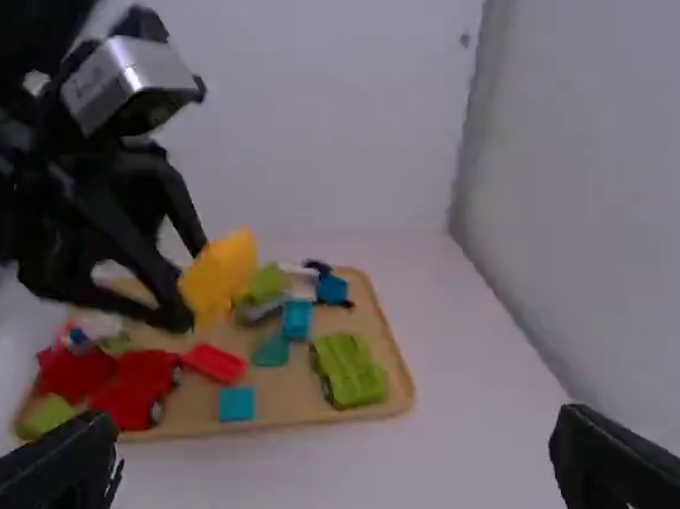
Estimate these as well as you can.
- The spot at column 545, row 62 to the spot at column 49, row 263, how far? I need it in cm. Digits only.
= 57.0
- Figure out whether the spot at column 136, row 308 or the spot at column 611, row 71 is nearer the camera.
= spot at column 136, row 308
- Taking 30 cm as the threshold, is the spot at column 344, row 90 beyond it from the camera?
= Yes.
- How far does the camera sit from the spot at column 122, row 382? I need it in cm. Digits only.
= 43.0
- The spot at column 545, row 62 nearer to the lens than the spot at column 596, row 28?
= No.
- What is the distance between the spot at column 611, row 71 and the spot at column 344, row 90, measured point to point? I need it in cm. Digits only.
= 34.7
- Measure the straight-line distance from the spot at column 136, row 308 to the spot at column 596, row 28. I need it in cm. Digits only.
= 51.2
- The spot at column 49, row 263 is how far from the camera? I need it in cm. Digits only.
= 20.7
